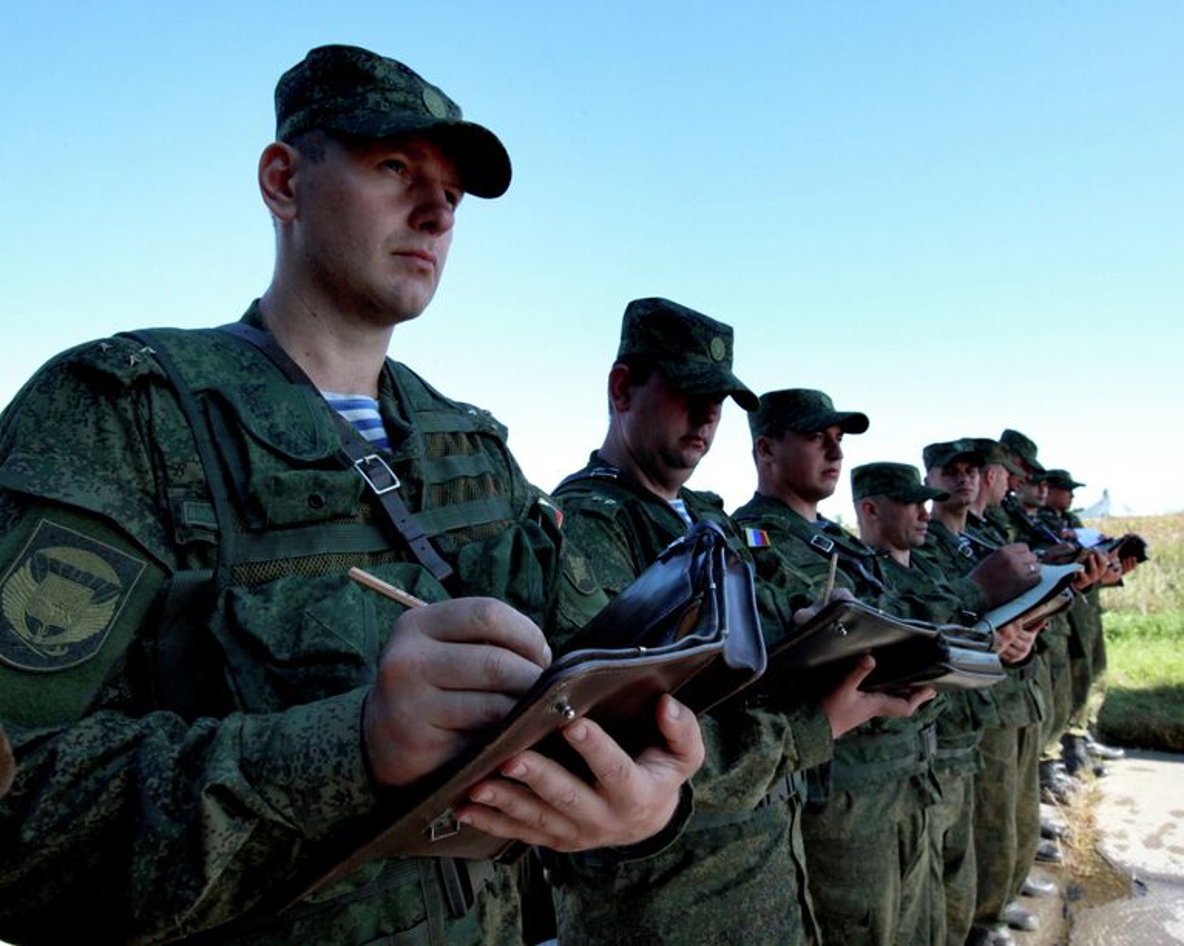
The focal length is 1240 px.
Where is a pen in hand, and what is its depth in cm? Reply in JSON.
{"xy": [385, 588], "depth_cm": 104.2}
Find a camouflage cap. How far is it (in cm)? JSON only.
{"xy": [383, 111], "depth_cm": 132.2}
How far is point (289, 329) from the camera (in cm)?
134.6
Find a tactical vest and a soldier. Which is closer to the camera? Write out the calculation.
Tactical vest: pixel (309, 542), depth ≈ 121.3 cm
Soldier: pixel (993, 713), depth ≈ 360.5 cm
Depths: 121.3 < 360.5
Closer: tactical vest
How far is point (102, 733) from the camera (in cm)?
105.5
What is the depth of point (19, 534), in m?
1.086
